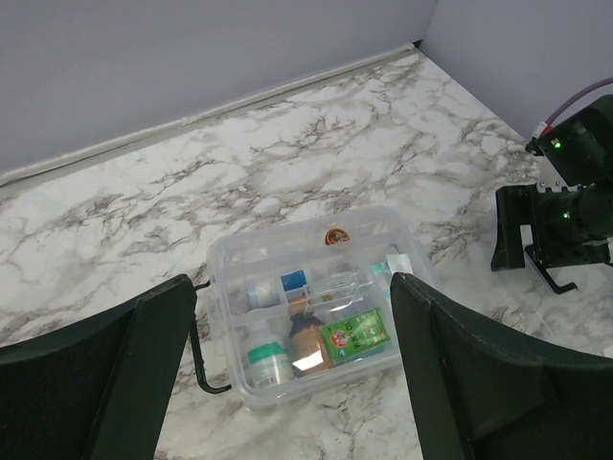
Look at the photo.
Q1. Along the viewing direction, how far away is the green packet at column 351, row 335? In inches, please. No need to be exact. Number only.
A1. 13

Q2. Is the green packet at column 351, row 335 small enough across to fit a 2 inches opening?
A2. yes

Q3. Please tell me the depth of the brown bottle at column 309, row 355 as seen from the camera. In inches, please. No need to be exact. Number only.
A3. 14

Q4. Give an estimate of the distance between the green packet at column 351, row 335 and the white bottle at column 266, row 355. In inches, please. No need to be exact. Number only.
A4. 4

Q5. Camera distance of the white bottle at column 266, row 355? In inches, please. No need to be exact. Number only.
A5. 15

